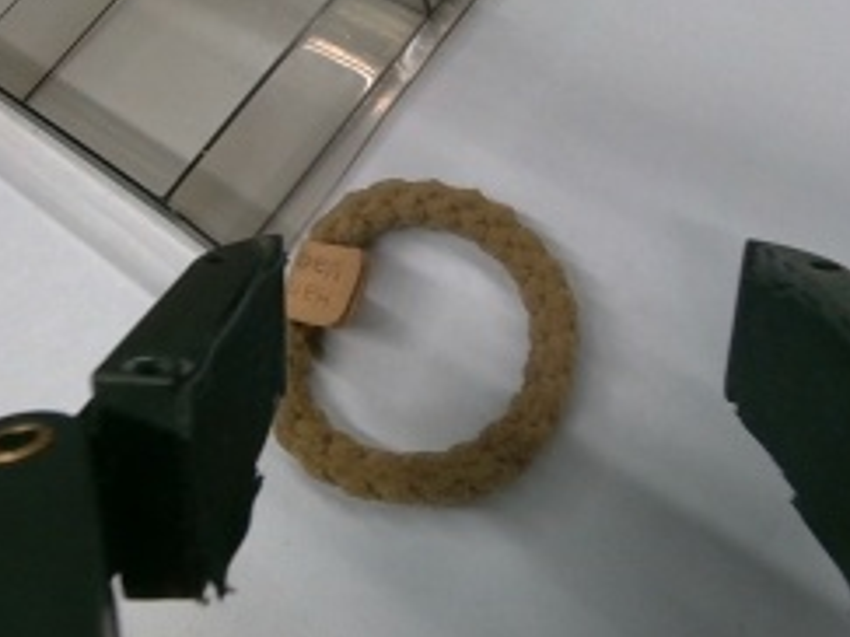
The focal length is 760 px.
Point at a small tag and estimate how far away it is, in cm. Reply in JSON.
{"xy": [327, 274], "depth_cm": 12.9}
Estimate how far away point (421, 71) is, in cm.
15.4
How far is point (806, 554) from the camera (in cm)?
10.6
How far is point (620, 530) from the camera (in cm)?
11.2
